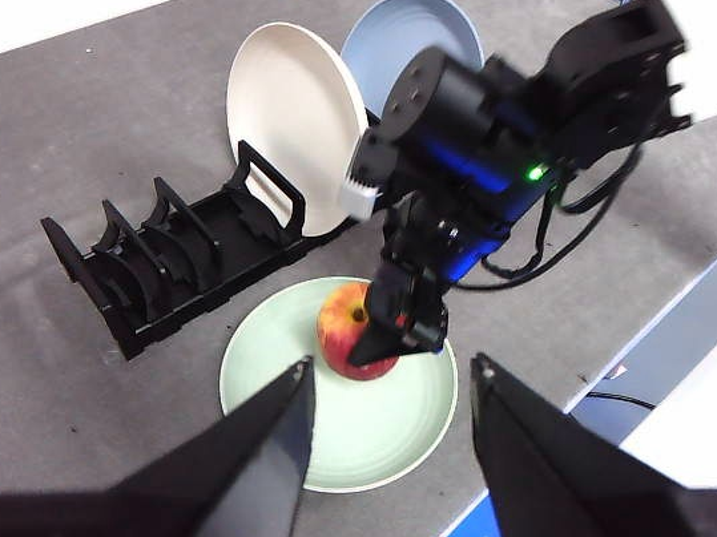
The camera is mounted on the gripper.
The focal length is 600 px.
Estimate the distance from the camera to pixel (250, 427). Reply in plain English.
The image puts pixel (250, 427) at a depth of 3.9 inches.
Is it pixel (338, 214) or pixel (83, 190) that's farther from the camera? Reply in plain English.
From the camera's viewpoint, the farther of pixel (338, 214) and pixel (83, 190) is pixel (83, 190).
For this image, is pixel (357, 172) less than 30 inches away from the camera?
Yes
How far back from the lens is pixel (347, 472)? Reply in plain English.
The image puts pixel (347, 472) at a depth of 19.0 inches.
what depth is pixel (359, 375) at
Reply in plain English.
Measured from the camera, pixel (359, 375) is 20.0 inches away.
